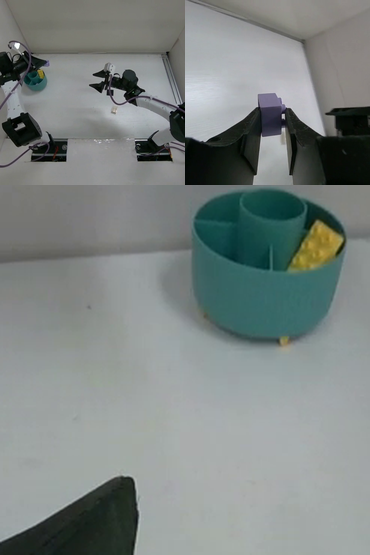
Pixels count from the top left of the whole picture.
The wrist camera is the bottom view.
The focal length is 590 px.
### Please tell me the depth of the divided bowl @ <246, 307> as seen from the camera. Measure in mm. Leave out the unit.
548

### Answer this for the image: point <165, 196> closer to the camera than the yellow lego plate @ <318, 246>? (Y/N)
N

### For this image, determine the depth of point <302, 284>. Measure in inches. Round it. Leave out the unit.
21

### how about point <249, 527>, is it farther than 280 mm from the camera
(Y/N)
Y

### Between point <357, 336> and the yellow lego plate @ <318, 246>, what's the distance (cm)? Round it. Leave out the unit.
11

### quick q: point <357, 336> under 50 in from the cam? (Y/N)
Y

